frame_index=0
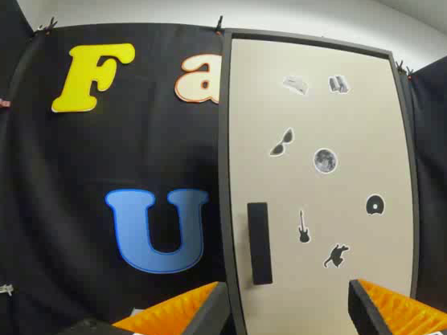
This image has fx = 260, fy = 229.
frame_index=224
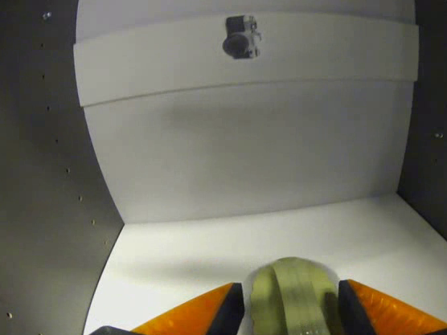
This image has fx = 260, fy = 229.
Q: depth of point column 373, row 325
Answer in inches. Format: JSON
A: {"result_in": 3.1}
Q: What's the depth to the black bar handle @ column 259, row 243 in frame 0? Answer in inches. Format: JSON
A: {"result_in": 14.0}
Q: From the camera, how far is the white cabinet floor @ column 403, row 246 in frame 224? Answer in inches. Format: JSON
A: {"result_in": 7.6}
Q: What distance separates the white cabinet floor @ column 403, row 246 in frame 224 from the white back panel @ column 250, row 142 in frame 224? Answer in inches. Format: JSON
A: {"result_in": 7.6}
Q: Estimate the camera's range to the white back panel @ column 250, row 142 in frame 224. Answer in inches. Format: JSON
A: {"result_in": 9.8}
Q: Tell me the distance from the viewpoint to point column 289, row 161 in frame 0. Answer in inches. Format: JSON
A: {"result_in": 16.0}
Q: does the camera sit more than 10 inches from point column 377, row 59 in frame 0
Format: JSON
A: {"result": true}
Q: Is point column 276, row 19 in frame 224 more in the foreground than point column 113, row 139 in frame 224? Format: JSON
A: {"result": true}
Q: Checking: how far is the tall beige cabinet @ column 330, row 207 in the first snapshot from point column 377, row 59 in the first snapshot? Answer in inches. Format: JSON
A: {"result_in": 15.3}
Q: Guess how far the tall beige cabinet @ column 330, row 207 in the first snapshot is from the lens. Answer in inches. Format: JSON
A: {"result_in": 15.6}
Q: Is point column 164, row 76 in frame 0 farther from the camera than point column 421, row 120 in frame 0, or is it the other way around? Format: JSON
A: {"result": "point column 421, row 120 in frame 0"}
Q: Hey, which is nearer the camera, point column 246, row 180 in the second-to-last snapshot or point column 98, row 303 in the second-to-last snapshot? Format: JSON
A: {"result": "point column 246, row 180 in the second-to-last snapshot"}
